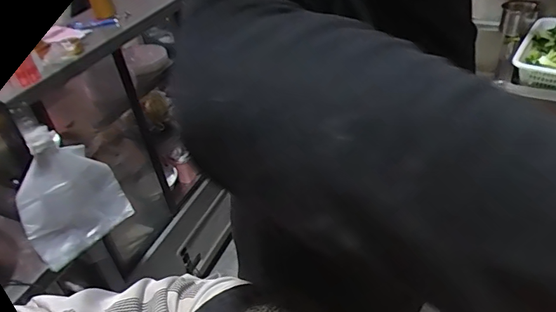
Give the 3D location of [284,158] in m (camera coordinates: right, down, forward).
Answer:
(0.003, 0.001, 0.199)

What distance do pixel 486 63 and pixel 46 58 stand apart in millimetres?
1439

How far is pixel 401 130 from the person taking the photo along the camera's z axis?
173 millimetres

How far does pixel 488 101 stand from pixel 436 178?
0.039m

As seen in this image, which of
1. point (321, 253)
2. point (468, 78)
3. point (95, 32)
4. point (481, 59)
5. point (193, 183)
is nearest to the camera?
point (468, 78)

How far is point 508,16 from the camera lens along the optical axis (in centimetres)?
150.6

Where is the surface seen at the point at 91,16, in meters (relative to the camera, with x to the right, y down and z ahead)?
(-0.623, -0.466, 1.417)

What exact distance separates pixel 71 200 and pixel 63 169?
3.41 inches

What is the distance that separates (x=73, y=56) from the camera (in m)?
1.159

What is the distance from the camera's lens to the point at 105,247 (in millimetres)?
1257

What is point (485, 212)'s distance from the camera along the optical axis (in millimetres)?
164

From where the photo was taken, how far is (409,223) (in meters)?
0.175

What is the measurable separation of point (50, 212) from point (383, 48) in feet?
3.556

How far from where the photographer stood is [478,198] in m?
0.164

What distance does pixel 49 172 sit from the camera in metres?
1.043

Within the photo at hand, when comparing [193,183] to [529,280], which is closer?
[529,280]

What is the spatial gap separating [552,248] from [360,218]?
7.1 cm

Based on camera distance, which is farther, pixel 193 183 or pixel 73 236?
pixel 193 183

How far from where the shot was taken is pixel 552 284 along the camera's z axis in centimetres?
15.7

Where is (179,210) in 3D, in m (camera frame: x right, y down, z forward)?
(-0.384, 0.213, 1.661)

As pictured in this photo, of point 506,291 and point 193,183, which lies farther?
point 193,183

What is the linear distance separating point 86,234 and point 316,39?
1.083 metres

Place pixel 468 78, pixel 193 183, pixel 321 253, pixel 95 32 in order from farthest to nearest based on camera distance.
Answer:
pixel 193 183 > pixel 95 32 > pixel 321 253 > pixel 468 78
